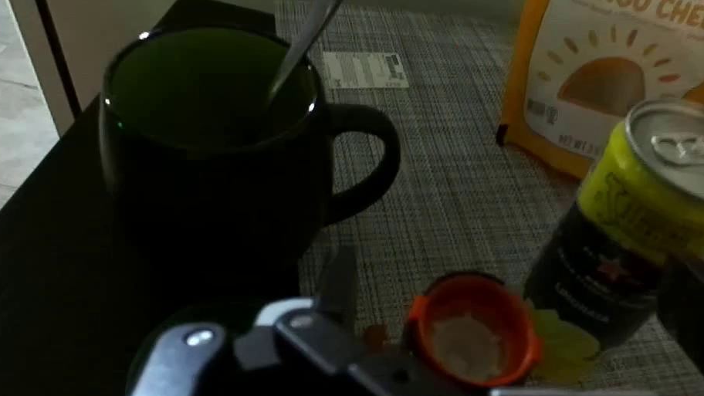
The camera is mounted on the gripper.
[request] How far off is the dark green mug at x=219, y=184 from whoever took this picture? (Unit: millimetres)
[reply] 227
[request] Which lies at a shorter distance from the camera: the spot at x=620, y=143 or the spot at x=451, y=215?
[reply] spot at x=620, y=143
[request] From the camera's point of view, is the spot at x=257, y=307 or the spot at x=191, y=363 farther away?
[reply] spot at x=257, y=307
[request] Given 680 mm, is the spot at x=506, y=280 nearer the camera than that?
[reply] Yep.
[request] Please report how much more distance separates the camera from the spot at x=515, y=12 than from the spot at x=303, y=327. (Unit: millimetres)
[reply] 437
[request] Roughly how far is the dark green mug at x=219, y=184 from the spot at x=515, y=12 in the actual scene? (Unit: millimetres)
[reply] 425
